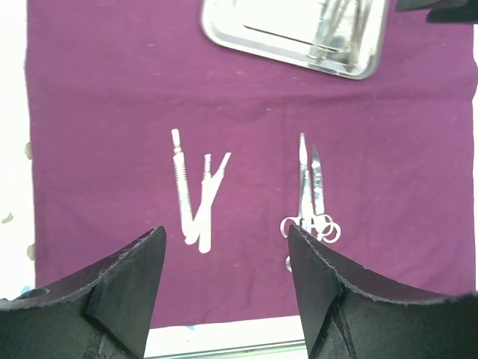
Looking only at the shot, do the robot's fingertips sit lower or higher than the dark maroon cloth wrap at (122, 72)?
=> In the shot, the robot's fingertips appear lower than the dark maroon cloth wrap at (122, 72).
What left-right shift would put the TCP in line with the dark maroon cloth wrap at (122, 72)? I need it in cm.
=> Probably 13.9 cm to the left.
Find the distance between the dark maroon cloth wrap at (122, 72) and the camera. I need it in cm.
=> The dark maroon cloth wrap at (122, 72) sits about 35.4 cm away.
